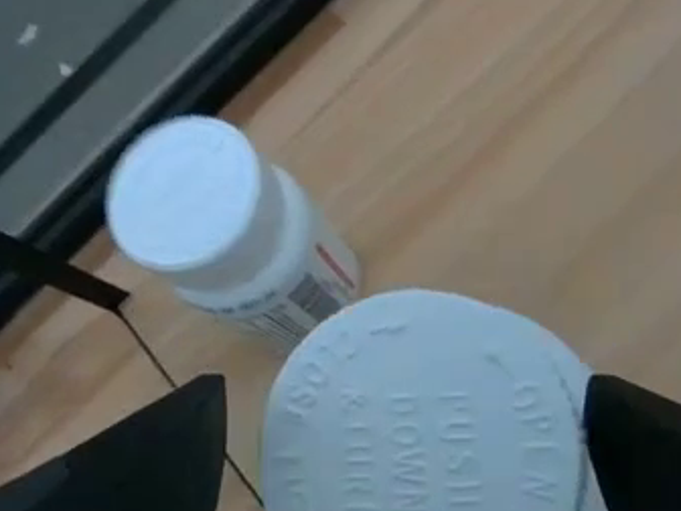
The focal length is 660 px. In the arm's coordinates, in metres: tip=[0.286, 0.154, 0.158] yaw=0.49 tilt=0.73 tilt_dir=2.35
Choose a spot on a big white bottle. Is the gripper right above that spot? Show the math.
Big white bottle: pixel (426, 463)
Spot straight below the gripper: (418, 410)
Gap right in the picture ≈ 0.003 m
Gap up in the picture ≈ -0.009 m
Picture right, in the arm's axes = (cos(yaw), sin(yaw)) = (cos(0.49), sin(0.49)) = (0.882, 0.471)
Picture up, in the arm's axes = (-sin(yaw), cos(yaw)) = (-0.471, 0.882)
Move = gap right * picture right + gap up * picture up = 0.003 * (0.882, 0.471) + (-0.009) * (-0.471, 0.882) = (0.007, -0.007) m
Target = tip + move = (0.286, 0.154) + (0.007, -0.007) = (0.293, 0.147) m
Distance to move = sqrt(0.007^2 + (-0.007)^2) = 0.010 m
Lined up (within 0.02 m)? 0.010 < 0.02, so yes
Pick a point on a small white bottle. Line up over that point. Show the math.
Small white bottle: pixel (211, 220)
Spot straight below the gripper: (418, 410)
Gap right in the picture ≈ -0.055 m
Gap up in the picture ≈ 0.054 m
Picture right, in the arm's axes = (cos(yaw), sin(yaw)) = (cos(0.49), sin(0.49)) = (0.882, 0.471)
Picture up, in the arm's axes = (-sin(yaw), cos(yaw)) = (-0.471, 0.882)
Move = gap right * picture right + gap up * picture up = -0.055 * (0.882, 0.471) + 0.054 * (-0.471, 0.882) = (-0.074, 0.022) m
Target = tip + move = (0.286, 0.154) + (-0.074, 0.022) = (0.212, 0.176) m
Distance to move = sqrt((-0.074)^2 + 0.022^2) = 0.077 m
Lined up before moving (within 0.02 m)? 0.077 >= 0.02, so no
